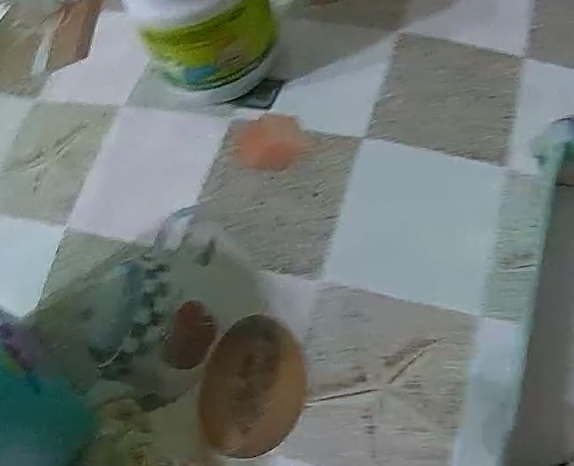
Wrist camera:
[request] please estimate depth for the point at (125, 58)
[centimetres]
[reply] Depth: 27.6 centimetres.
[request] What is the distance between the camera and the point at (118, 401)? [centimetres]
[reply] I'd say 20.0 centimetres.
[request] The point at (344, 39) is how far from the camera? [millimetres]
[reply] Somewhere near 254 millimetres.
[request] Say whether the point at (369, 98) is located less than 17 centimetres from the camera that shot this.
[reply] nope
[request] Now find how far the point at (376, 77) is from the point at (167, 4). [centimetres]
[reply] 10.1 centimetres
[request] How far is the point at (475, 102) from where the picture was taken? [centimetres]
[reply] About 22.7 centimetres from the camera.
